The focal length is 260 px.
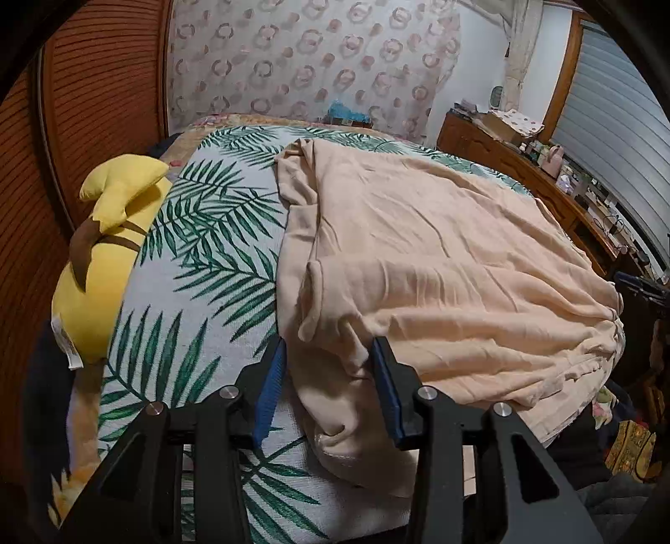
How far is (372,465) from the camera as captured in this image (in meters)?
0.09

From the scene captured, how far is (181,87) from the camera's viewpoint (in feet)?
4.17

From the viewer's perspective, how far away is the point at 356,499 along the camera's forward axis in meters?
0.08

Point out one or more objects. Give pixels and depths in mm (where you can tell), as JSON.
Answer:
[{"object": "palm-leaf bedspread", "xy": [209, 234], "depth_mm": 170}, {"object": "peach garment", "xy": [440, 260], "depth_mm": 158}, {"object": "yellow plush toy", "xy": [105, 260]}]

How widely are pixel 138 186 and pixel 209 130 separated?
80.6 cm

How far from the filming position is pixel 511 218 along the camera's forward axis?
0.27 m

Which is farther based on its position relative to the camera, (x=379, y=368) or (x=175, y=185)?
(x=175, y=185)

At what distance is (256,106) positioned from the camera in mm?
1538

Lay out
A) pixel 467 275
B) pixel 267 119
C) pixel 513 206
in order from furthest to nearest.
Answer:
pixel 267 119 > pixel 513 206 > pixel 467 275

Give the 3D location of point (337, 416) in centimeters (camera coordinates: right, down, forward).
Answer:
(0.4, 5.9, 10.3)

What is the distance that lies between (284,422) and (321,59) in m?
2.07

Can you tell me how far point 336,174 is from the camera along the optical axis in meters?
0.21

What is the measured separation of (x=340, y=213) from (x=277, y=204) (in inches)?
2.46

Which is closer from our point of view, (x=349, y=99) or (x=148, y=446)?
(x=148, y=446)

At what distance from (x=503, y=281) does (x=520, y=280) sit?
0.073ft

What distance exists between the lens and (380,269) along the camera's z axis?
0.447 ft

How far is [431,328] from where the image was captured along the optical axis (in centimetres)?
13.1

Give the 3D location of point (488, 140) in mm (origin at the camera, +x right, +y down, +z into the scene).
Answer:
(1118, -994, 1364)
